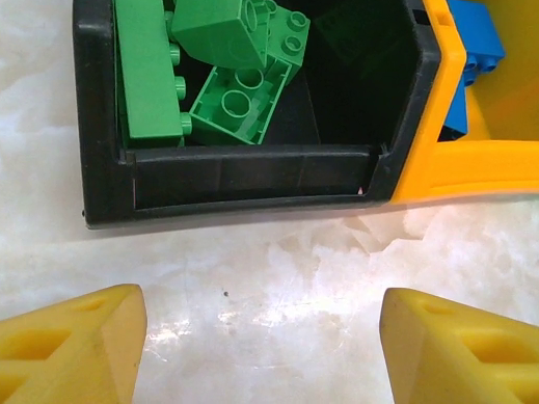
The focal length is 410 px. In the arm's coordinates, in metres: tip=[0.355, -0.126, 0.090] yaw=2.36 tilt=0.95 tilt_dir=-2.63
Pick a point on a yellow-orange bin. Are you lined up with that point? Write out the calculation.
Yellow-orange bin: pixel (495, 166)
Going straight down, the gripper lands at: (191, 325)
Offset right in the image ~ 0.129 m
Offset up in the image ~ 0.070 m
Image right, in the arm's axes = (cos(yaw), sin(yaw)) = (cos(2.36), sin(2.36)) = (-0.710, 0.704)
Image up, in the arm's axes = (-sin(yaw), cos(yaw)) = (-0.704, -0.710)
Move = offset right * image right + offset up * image up = 0.129 * (-0.710, 0.704) + 0.070 * (-0.704, -0.710) = (-0.141, 0.041) m
Goal = tip + move = (0.355, -0.126) + (-0.141, 0.041) = (0.214, -0.085) m
Distance to move = sqrt((-0.141)**2 + 0.041**2) = 0.147 m
Lined up (within 0.02 m)? 0.147 >= 0.02, so no
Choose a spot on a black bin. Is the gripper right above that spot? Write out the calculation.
Black bin: pixel (247, 178)
Going straight down, the gripper lands at: (191, 325)
Offset right in the image ~ 0.008 m
Offset up in the image ~ 0.047 m
Image right, in the arm's axes = (cos(yaw), sin(yaw)) = (cos(2.36), sin(2.36)) = (-0.710, 0.704)
Image up, in the arm's axes = (-sin(yaw), cos(yaw)) = (-0.704, -0.710)
Move = offset right * image right + offset up * image up = 0.008 * (-0.710, 0.704) + 0.047 * (-0.704, -0.710) = (-0.039, -0.028) m
Goal = tip + move = (0.355, -0.126) + (-0.039, -0.028) = (0.316, -0.154) m
Distance to move = sqrt((-0.039)**2 + (-0.028)**2) = 0.048 m
Lined up (within 0.02 m)? 0.048 >= 0.02, so no
